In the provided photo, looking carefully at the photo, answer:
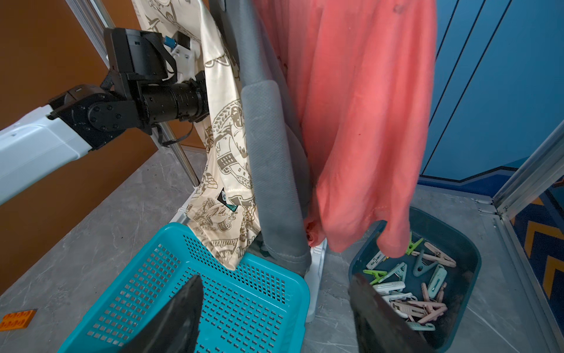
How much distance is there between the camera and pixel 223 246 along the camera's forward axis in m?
0.376

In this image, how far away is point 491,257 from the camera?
422mm

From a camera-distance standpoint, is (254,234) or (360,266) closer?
(254,234)

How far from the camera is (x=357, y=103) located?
5.15 inches

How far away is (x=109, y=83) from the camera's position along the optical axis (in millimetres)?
293

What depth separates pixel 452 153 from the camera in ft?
1.678

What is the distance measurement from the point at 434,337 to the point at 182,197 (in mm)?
688

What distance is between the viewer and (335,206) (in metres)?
0.180

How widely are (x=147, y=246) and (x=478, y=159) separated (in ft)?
2.668

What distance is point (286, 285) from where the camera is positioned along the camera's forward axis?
1.193 feet

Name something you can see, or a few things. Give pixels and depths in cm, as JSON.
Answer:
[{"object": "dark blue bin", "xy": [470, 253], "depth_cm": 38.3}]

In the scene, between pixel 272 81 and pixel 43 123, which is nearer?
pixel 272 81

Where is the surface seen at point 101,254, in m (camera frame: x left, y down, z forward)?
(0.488, 0.212, 0.552)

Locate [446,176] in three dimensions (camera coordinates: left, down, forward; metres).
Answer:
(-0.482, 0.009, 0.559)

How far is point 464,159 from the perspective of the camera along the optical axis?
0.512 meters

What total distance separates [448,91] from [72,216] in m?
1.115

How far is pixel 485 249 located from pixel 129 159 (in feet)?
3.728

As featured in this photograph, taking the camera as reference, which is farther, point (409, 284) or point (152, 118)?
point (409, 284)
